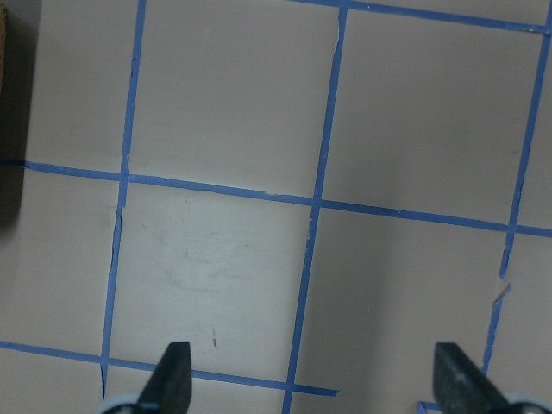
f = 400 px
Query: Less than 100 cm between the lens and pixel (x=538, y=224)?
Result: Yes.
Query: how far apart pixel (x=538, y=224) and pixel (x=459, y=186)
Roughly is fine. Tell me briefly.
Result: Looks like 11 cm.
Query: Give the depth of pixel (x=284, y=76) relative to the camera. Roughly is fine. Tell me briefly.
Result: That's 48 cm.
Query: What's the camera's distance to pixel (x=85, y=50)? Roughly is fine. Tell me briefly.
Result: That's 48 cm.
